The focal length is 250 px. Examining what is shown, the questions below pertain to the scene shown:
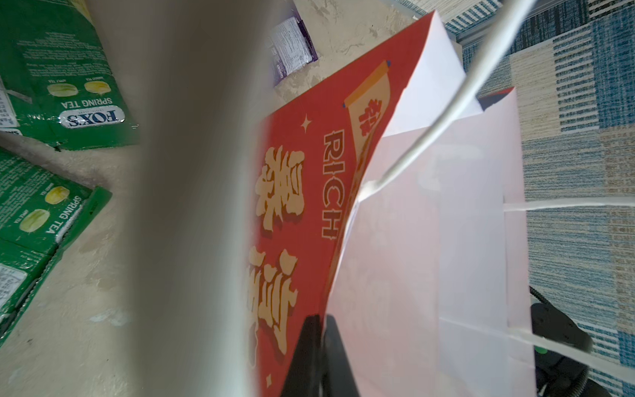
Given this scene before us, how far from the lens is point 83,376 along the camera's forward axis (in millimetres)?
244

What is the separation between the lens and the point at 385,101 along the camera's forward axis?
9.9cm

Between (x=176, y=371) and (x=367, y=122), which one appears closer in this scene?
(x=367, y=122)

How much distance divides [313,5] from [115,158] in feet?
1.159

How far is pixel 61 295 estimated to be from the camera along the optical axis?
0.768 ft

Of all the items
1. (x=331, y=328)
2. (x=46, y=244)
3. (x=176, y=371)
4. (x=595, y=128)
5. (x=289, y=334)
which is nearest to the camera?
(x=331, y=328)

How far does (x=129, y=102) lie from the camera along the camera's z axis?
0.260 metres

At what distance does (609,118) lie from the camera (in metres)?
0.515

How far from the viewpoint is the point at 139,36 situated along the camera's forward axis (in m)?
0.265

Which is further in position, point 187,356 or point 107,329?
point 187,356

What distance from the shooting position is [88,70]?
0.731 ft

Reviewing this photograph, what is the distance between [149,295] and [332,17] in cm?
46.1

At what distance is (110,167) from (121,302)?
0.127 metres

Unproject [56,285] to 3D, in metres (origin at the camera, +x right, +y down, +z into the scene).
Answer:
(-0.233, 0.073, 0.232)

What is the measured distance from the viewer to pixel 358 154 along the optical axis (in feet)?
0.338

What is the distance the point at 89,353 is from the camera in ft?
0.807

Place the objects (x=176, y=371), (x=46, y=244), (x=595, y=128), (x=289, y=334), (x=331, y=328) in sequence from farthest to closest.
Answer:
(x=595, y=128), (x=176, y=371), (x=46, y=244), (x=289, y=334), (x=331, y=328)

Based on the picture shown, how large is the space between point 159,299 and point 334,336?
0.876 ft

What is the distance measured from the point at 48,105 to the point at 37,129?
0.020 meters

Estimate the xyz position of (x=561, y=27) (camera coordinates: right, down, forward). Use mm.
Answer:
(563, -369, 557)

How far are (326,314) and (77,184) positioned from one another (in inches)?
10.37

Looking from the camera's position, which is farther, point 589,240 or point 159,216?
point 589,240

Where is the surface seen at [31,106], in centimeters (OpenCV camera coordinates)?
(-22.6, -6.8, 19.8)
